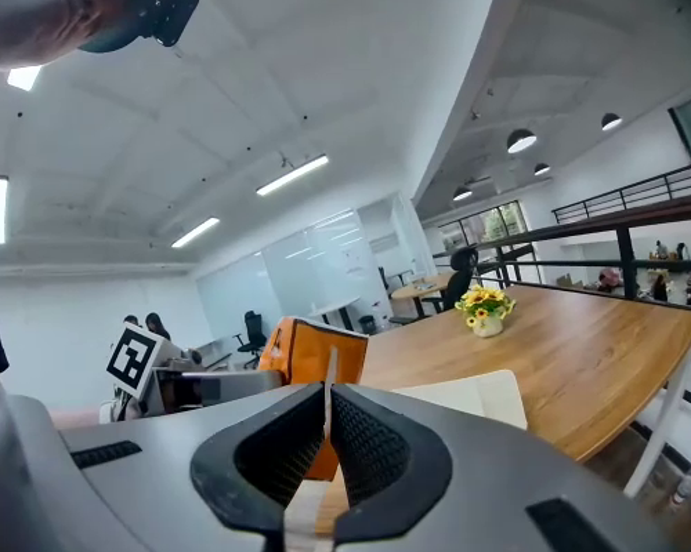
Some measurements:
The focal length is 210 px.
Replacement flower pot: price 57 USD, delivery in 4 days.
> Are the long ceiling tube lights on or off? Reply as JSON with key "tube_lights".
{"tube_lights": "on"}
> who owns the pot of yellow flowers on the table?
Can't tell from the photo.
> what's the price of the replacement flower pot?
The replacement flower pot costs 57 USD.
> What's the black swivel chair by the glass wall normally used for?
It's for sitting on, usually while working at a desk or table.
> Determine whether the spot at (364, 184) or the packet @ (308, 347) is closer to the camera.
packet @ (308, 347)
